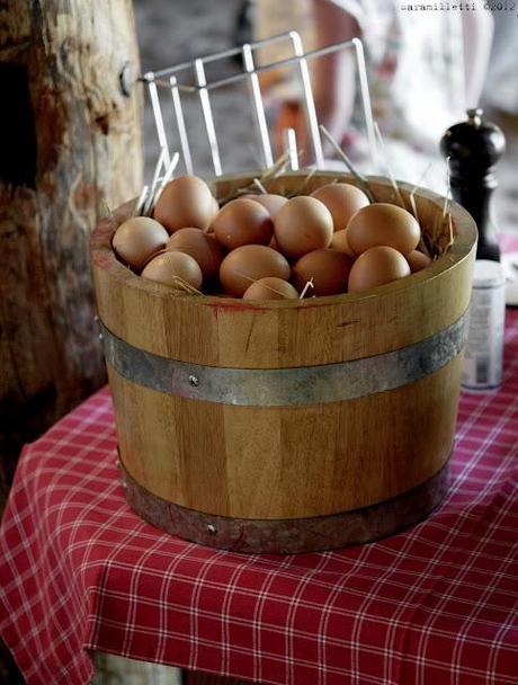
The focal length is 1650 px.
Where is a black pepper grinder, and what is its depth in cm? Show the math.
Position in the image: (475, 172)
Edge pixels: (469, 109), (485, 258)
Size in the image = √((485 - 469)² + (258 - 109)²) = 150 px
True size ≈ 13.9 cm
Distance from the camera = focal length · true size / size in the image = 1650 · 13.9 / 150 = 152.9 cm
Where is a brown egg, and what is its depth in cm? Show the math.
Position in the image: (383, 229)
Edge pixels: (347, 228), (420, 230)
Size in the image = √((420 - 347)² + (230 - 228)²) = 73 px
True size ≈ 5.7 cm
Distance from the camera = focal length · true size / size in the image = 1650 · 5.7 / 73 = 128.8 cm
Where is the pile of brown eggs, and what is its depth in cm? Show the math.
Position in the image: (270, 241)
Edge pixels: (113, 239), (428, 257)
Size in the image = √((428 - 113)² + (257 - 239)²) = 316 px
True size ≈ 25.1 cm
Distance from the camera = focal length · true size / size in the image = 1650 · 25.1 / 316 = 131.1 cm
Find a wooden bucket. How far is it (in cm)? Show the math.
Position in the image: (287, 396)
Edge pixels: (118, 419), (460, 372)
Size in the image = √((460 - 118)² + (419 - 372)²) = 345 px
True size ≈ 25.8 cm
Distance from the camera = focal length · true size / size in the image = 1650 · 25.8 / 345 = 123.4 cm
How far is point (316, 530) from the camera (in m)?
1.271
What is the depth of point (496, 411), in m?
1.471
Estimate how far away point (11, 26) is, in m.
1.480
